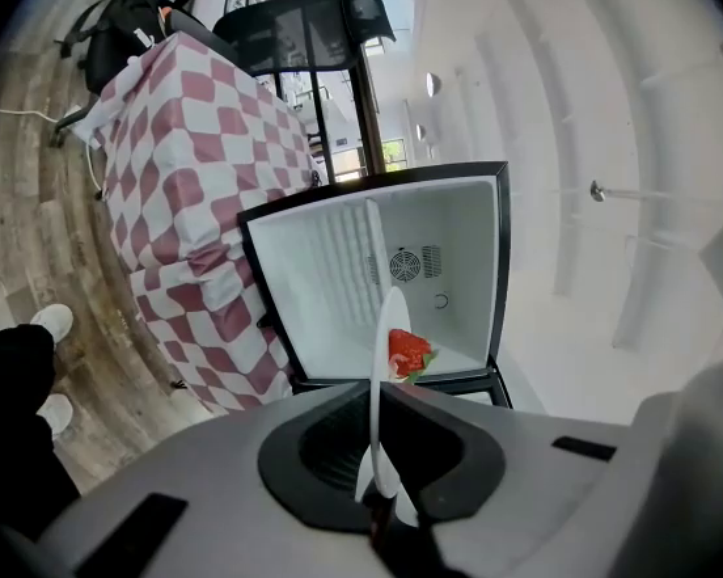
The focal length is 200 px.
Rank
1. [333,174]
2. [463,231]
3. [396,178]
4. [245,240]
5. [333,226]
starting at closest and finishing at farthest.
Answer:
[396,178], [245,240], [463,231], [333,226], [333,174]

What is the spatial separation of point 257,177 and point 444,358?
60.3cm

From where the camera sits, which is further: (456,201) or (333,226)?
(333,226)

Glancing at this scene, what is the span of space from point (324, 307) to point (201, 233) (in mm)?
366

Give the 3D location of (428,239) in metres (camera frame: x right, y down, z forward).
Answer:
(0.171, -0.128, 0.476)

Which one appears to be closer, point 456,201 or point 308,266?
point 456,201

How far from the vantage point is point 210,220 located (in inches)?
11.18

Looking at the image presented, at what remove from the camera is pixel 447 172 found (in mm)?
241

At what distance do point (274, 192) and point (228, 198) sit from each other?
0.557 feet

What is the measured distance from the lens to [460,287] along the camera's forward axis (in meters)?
0.470

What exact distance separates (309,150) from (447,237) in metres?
0.663

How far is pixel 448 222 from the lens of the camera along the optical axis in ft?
1.475

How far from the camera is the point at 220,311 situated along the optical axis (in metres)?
0.298

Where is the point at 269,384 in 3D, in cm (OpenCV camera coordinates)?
(-19.9, 20.3, 38.1)

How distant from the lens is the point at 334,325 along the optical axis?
0.612 m

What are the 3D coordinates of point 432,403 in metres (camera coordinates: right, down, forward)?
(0.031, 0.050, 0.076)

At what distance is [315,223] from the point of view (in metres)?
0.506

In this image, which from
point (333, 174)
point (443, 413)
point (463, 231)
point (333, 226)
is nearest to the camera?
point (443, 413)

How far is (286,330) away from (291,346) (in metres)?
0.043

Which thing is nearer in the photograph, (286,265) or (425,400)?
(425,400)

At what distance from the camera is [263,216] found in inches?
12.25

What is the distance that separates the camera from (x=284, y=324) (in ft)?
1.302

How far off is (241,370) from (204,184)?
13.29 inches
